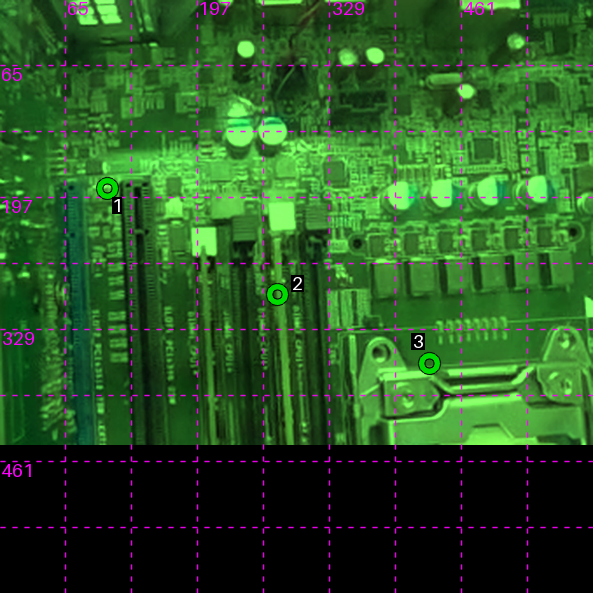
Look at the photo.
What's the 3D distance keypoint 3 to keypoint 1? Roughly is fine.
11 cm
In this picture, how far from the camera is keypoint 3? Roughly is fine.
20 cm
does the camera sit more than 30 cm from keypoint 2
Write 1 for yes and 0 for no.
0
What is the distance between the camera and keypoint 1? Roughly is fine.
20 cm
